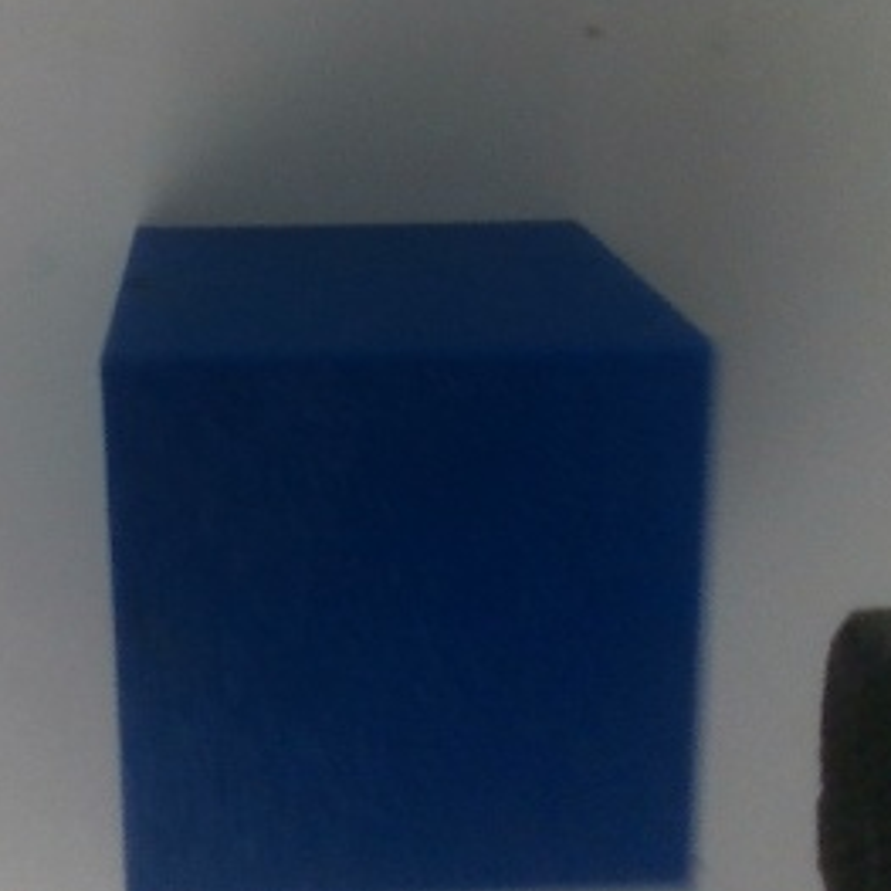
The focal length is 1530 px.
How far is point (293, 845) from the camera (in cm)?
11.9
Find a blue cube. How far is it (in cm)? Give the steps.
Position in the image: (401, 564)
Edges: (112, 571), (701, 562)
Apparent size = √((701 − 112)² + (571 − 562)²) = 589 px
Actual size ≈ 4.5 cm
Depth = focal length × actual size / apparent size = 1530 × 4.5 / 589 = 11.7 cm
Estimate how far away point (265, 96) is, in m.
0.158
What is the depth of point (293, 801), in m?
0.118
